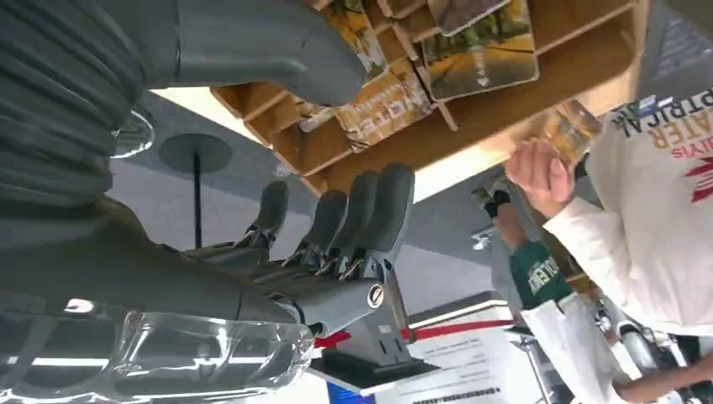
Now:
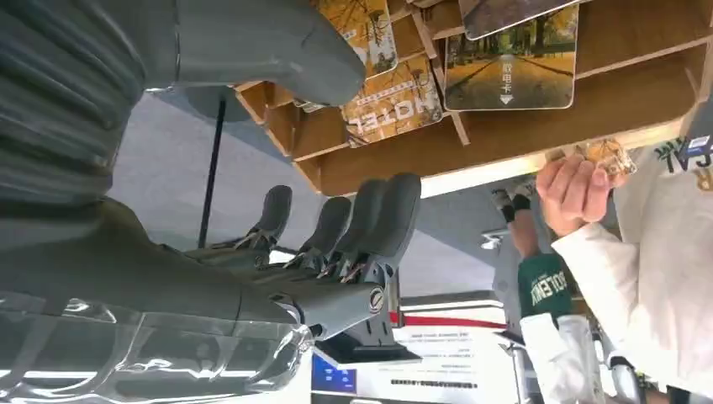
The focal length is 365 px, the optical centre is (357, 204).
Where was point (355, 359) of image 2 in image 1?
[374, 382]
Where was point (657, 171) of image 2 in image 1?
[618, 138]
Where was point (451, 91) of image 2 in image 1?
[434, 84]
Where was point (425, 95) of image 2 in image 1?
[412, 93]
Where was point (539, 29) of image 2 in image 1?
[497, 20]
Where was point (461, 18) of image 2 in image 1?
[434, 21]
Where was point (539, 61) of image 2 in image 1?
[503, 46]
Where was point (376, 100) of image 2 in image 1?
[370, 106]
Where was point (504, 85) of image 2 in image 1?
[479, 71]
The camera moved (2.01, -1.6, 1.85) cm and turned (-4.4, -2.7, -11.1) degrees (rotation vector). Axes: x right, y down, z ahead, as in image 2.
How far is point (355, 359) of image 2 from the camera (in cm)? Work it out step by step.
Same point in image 1: (374, 382)
Lens distortion: small
With the camera's turn undone = (374, 382) rotated by (4.4, 2.7, 11.1) degrees = (359, 350)
Shift in y = 350 - 359 = -9 px, too small to triangulate
Depth by eye ≈ 109.5 cm
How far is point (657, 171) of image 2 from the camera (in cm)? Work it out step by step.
Same point in image 1: (618, 138)
Lens distortion: small
With the camera's turn undone = (618, 138) rotated by (4.4, 2.7, 11.1) degrees = (659, 162)
Shift in y = 162 - 171 = -9 px, too small to triangulate
Depth by eye ≈ 72.3 cm
